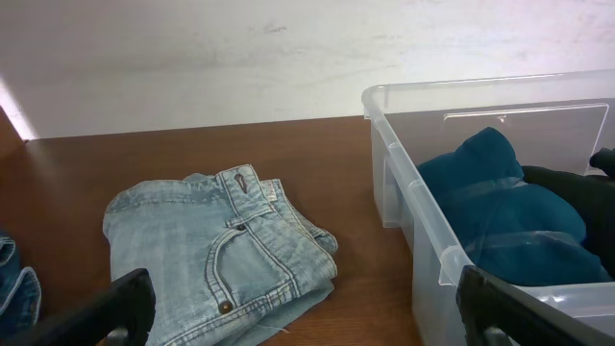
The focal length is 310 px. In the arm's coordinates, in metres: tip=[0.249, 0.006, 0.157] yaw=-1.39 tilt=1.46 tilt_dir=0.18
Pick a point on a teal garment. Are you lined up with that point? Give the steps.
Teal garment: pixel (501, 210)
Where the gripper would land if lowered vertically: below the image
Error right in the image ≈ 0.159 m
Error up in the image ≈ 0.142 m
Image right, in the arm's axes = (cos(yaw), sin(yaw)) = (cos(-1.39), sin(-1.39)) = (0.180, -0.984)
Image up, in the arm's axes = (-sin(yaw), cos(yaw)) = (0.984, 0.180)
Move = error right · image right + error up · image up = 0.159 · (0.180, -0.984) + 0.142 · (0.984, 0.180) = (0.168, -0.131) m
Goal = tip + move = (0.249, 0.006) + (0.168, -0.131) = (0.417, -0.125) m
Distance to move = √(0.168² + (-0.131)²) = 0.213 m
Lined up (within 0.02 m)? 0.213 ≥ 0.02, so no
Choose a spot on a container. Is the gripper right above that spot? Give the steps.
Container: pixel (548, 110)
Where the gripper would land if lowered vertically: below the image
Error right in the image ≈ 0.274 m
Error up in the image ≈ 0.278 m
Image right, in the arm's axes = (cos(yaw), sin(yaw)) = (cos(-1.39), sin(-1.39)) = (0.180, -0.984)
Image up, in the arm's axes = (-sin(yaw), cos(yaw)) = (0.984, 0.180)
Move = error right · image right + error up · image up = 0.274 · (0.180, -0.984) + 0.278 · (0.984, 0.180) = (0.323, -0.220) m
Goal = tip + move = (0.249, 0.006) + (0.323, -0.220) = (0.572, -0.214) m
Distance to move = √(0.323² + (-0.220)²) = 0.391 m
Lined up (within 0.02 m)? 0.391 ≥ 0.02, so no
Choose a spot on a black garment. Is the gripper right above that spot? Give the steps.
Black garment: pixel (586, 191)
Where the gripper would land if lowered vertically: below the image
Error right in the image ≈ 0.256 m
Error up in the image ≈ 0.173 m
Image right, in the arm's axes = (cos(yaw), sin(yaw)) = (cos(-1.39), sin(-1.39)) = (0.180, -0.984)
Image up, in the arm's axes = (-sin(yaw), cos(yaw)) = (0.984, 0.180)
Move = error right · image right + error up · image up = 0.256 · (0.180, -0.984) + 0.173 · (0.984, 0.180) = (0.216, -0.221) m
Goal = tip + move = (0.249, 0.006) + (0.216, -0.221) = (0.465, -0.215) m
Distance to move = √(0.216² + (-0.221)²) = 0.309 m
Lined up (within 0.02 m)? 0.309 ≥ 0.02, so no
